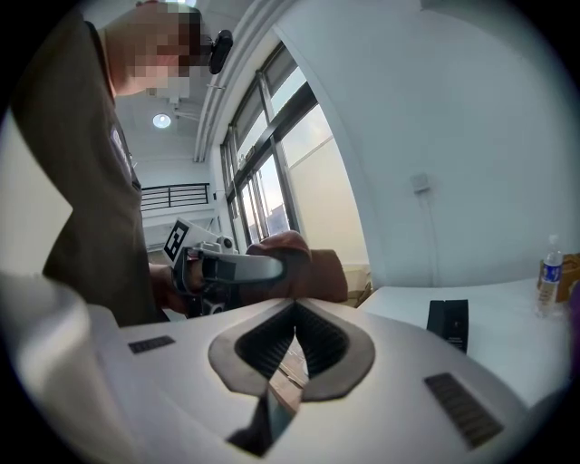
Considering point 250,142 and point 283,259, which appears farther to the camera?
point 250,142

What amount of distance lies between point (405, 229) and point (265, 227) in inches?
75.55

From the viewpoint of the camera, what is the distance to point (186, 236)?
0.499 ft

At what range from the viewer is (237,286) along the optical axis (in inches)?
6.08

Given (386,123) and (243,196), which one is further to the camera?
(243,196)

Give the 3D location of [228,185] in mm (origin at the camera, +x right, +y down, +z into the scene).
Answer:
(-1655, -1191, 3317)

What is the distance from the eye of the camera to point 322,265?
14.1cm

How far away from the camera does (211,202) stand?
159.50 inches

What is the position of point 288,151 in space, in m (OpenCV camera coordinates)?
(-0.041, -1.004, 1.603)

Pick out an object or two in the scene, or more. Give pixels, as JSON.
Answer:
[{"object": "phone", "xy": [449, 322]}]

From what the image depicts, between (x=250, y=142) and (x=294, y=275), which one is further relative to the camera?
(x=250, y=142)

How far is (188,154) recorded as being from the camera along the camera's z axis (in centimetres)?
363.8

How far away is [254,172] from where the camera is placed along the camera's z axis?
7.289 feet

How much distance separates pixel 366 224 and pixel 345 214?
0.454 metres

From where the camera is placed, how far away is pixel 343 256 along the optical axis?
1.255 meters

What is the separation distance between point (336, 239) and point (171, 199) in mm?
4779

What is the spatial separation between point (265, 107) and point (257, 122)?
566mm

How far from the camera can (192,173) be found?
3.852m
